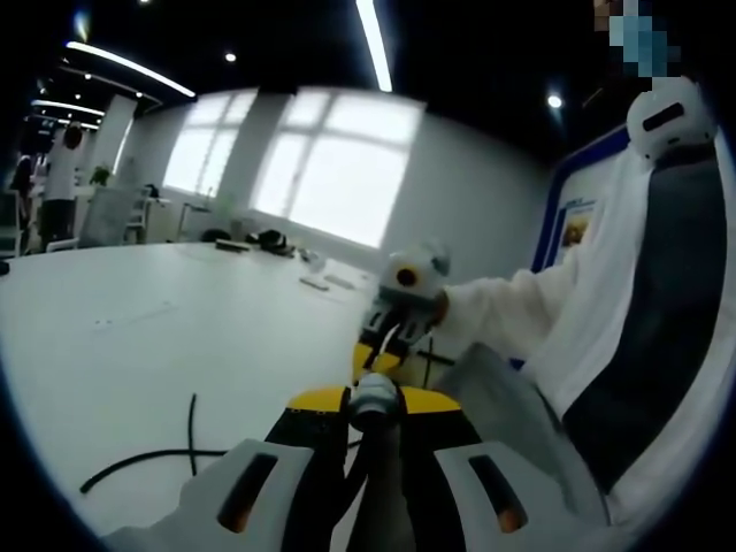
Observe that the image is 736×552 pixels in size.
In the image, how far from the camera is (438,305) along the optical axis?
1.050 ft

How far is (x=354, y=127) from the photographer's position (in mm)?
2309

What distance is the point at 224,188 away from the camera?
2.600m

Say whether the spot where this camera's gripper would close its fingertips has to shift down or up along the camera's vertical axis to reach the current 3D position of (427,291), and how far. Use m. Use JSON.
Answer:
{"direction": "up", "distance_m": 0.041}

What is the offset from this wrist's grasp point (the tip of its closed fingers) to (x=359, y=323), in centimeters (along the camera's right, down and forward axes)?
(-4.8, 10.9, 75.9)

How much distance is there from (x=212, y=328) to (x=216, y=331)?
1.7cm

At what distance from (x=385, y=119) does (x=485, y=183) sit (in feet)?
4.167

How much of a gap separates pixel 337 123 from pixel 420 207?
4.413ft

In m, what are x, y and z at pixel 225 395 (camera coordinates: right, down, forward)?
(-0.250, 0.201, 0.328)

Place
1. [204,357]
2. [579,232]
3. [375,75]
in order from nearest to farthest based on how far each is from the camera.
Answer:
[204,357]
[579,232]
[375,75]

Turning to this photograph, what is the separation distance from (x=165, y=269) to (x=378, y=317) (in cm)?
84.7

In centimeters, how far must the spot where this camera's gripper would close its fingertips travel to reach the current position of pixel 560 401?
20.4

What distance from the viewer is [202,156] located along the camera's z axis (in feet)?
8.490

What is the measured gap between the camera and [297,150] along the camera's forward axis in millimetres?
2434

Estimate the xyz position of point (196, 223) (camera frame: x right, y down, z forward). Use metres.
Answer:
(-1.151, -0.353, 1.269)

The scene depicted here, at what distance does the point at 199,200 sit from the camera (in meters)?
2.649

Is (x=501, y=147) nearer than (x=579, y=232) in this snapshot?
No

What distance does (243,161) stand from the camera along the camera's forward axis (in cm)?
252.3

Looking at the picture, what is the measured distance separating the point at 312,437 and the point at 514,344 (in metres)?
0.378

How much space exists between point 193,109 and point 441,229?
4.362 m

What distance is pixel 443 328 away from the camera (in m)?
0.362

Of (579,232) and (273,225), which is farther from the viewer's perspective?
(273,225)

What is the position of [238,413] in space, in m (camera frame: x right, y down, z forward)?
(-0.213, 0.218, 0.304)

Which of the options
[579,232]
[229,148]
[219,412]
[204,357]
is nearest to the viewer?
[219,412]

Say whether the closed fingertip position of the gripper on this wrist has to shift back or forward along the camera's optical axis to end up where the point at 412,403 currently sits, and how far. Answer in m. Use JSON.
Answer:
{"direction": "back", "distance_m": 0.026}

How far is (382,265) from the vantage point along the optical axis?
2474 mm

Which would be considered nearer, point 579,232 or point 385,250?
point 579,232
